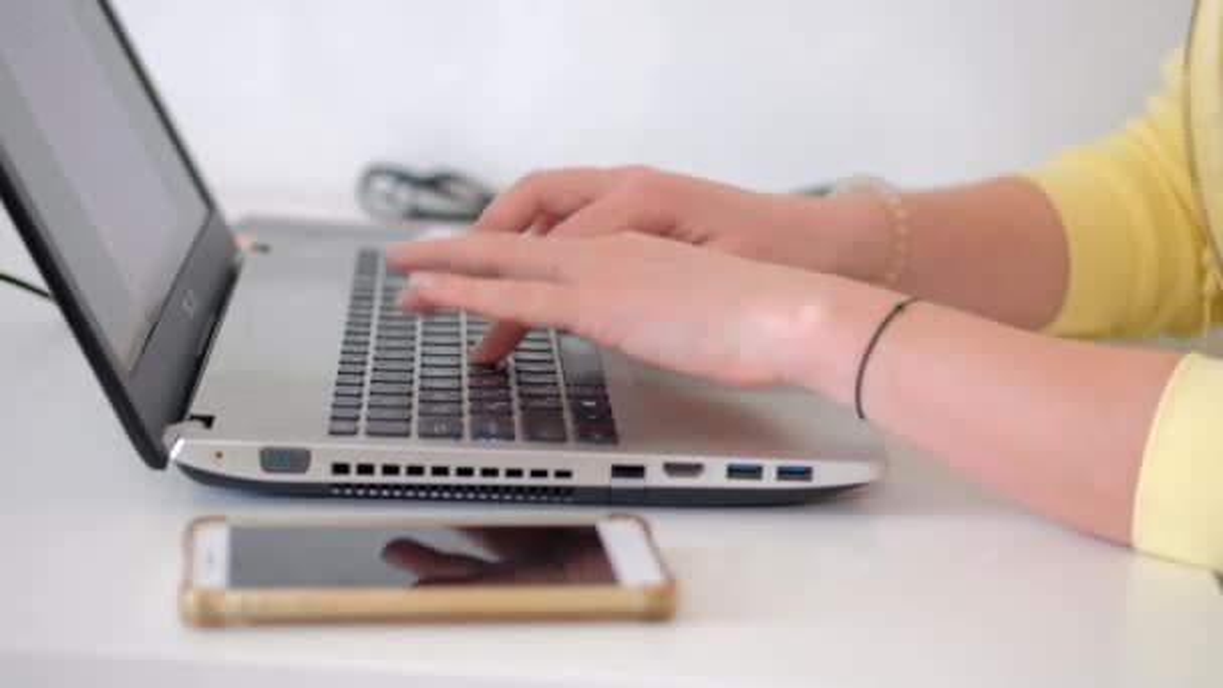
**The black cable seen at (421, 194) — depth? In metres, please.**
1.380

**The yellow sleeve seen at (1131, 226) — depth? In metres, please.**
1.096

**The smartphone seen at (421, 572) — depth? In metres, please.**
0.736

